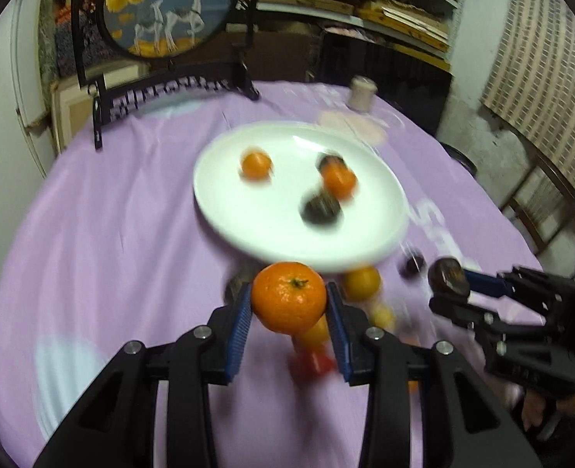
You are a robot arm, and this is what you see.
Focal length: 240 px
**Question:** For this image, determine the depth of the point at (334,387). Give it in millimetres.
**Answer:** 157mm.

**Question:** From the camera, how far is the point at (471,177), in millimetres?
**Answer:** 400mm.

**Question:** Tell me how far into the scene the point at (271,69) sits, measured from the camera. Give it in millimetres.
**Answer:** 989mm.

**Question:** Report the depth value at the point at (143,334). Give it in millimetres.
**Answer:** 156mm.

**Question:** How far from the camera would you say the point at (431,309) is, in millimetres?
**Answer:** 146mm.

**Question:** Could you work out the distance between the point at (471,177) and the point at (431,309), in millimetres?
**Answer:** 433mm.

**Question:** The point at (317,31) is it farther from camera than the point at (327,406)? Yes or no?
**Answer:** Yes.

